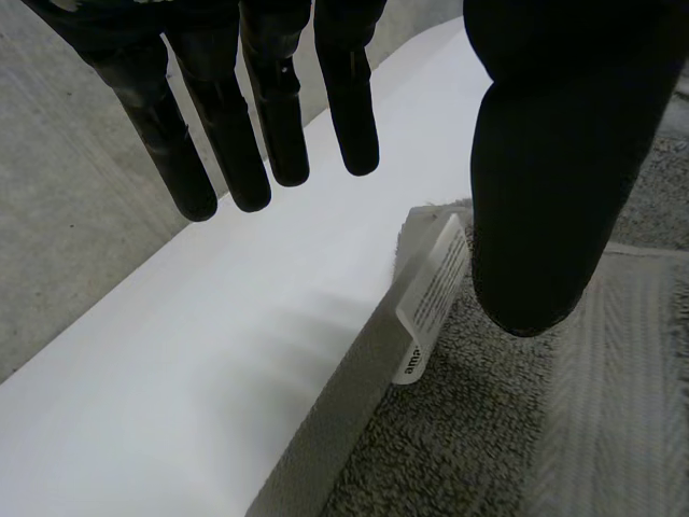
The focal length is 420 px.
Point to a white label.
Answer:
(431, 297)

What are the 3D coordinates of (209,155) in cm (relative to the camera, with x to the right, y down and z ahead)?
(-19.3, -15.1, 59.7)

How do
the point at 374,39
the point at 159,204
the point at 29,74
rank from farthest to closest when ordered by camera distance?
the point at 374,39 → the point at 159,204 → the point at 29,74

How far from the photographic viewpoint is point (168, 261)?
19.80 inches

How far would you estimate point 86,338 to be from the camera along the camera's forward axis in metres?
0.441

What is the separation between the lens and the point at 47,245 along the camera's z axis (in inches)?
19.01

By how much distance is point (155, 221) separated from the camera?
1.837ft

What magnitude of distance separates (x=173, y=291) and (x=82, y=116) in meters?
0.252

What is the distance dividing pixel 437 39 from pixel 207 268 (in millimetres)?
603

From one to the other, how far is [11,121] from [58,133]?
43 millimetres

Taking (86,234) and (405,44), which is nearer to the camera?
(86,234)

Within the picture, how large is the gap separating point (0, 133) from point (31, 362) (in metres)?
0.252

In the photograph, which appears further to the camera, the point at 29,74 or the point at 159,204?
the point at 159,204

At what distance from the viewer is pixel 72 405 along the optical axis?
343 millimetres

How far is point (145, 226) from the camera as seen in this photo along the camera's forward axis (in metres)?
0.552

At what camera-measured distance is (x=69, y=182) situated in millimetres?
491

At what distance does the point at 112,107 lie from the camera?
514mm

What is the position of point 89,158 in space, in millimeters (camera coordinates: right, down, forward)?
(-307, -124, 503)
